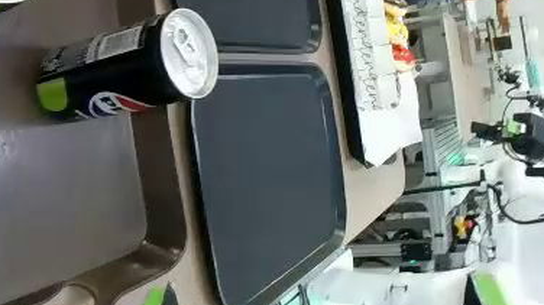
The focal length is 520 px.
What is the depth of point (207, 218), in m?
0.468
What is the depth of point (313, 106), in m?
0.714
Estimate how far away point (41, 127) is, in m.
0.324
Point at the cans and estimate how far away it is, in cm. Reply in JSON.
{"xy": [132, 65], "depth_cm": 27.4}
